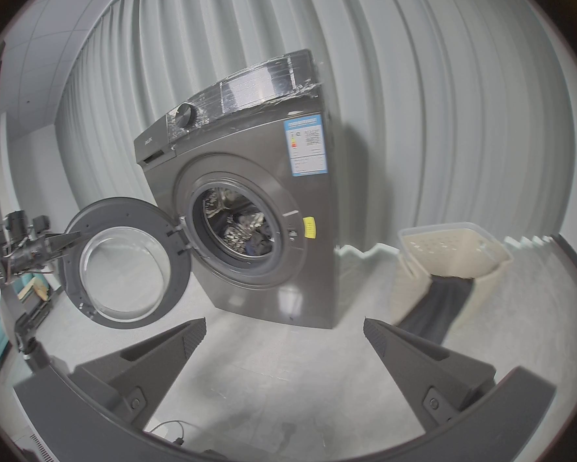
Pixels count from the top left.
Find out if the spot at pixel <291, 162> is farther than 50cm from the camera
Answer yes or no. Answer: no
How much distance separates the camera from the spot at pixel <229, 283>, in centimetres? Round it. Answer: The camera is 61cm from the spot at pixel <229, 283>.
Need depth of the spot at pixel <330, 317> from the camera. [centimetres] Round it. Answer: I'd say 56cm.
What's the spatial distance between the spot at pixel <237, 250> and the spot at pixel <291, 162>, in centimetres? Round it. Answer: Straight line: 50cm.
